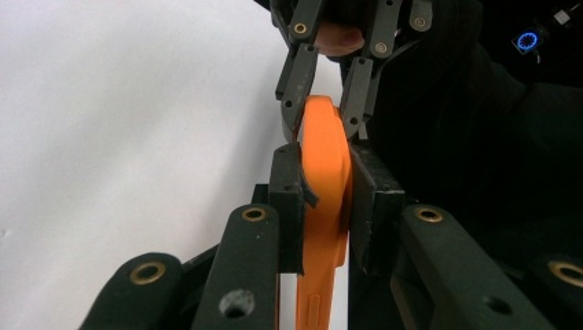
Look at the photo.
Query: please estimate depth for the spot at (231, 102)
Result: ~31 cm
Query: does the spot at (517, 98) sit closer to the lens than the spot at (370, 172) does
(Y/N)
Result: N
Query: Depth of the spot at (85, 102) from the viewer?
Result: ~22 cm
